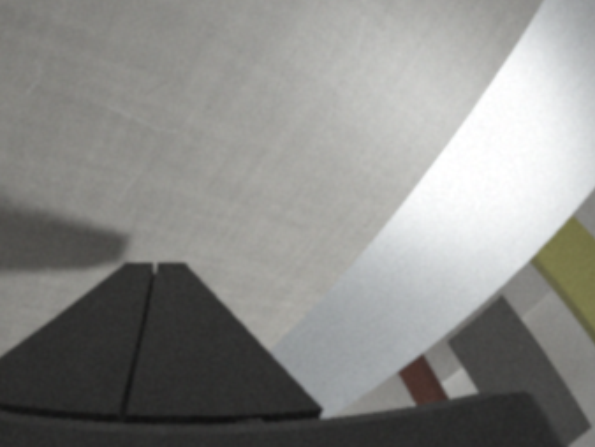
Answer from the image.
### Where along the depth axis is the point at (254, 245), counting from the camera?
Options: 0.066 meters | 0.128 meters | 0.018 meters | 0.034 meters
0.128 meters

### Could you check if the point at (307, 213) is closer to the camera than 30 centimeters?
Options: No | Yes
Yes

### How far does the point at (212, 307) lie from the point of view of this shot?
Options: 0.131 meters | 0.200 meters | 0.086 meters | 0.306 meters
0.086 meters

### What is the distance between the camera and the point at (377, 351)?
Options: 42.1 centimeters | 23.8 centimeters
23.8 centimeters

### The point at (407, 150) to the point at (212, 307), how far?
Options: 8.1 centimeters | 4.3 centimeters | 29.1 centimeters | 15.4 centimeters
8.1 centimeters

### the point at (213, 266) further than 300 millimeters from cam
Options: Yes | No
No

